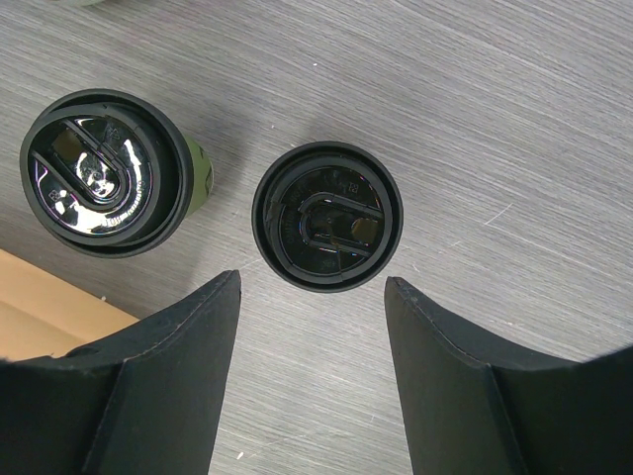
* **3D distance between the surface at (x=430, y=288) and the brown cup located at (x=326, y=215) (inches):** 6
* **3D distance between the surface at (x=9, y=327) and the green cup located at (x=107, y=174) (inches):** 9
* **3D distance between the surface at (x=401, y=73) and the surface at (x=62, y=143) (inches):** 9
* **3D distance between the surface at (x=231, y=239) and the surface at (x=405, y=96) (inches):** 7
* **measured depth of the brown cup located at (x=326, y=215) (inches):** 9
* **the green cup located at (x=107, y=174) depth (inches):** 8
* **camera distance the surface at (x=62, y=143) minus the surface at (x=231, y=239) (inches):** -5
